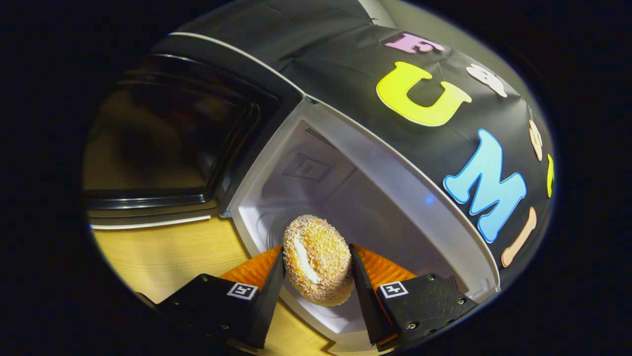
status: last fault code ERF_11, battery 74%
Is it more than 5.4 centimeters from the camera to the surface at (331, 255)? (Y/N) Y
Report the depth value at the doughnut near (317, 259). 10.7 centimeters
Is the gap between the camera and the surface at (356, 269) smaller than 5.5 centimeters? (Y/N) N
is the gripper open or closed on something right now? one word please closed
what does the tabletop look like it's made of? light-coloured wood
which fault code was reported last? ERF_11
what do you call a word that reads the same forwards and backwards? it's called a palindrome.
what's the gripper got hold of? a round, seed-covered bun or bagel
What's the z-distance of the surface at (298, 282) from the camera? 9.5 centimeters
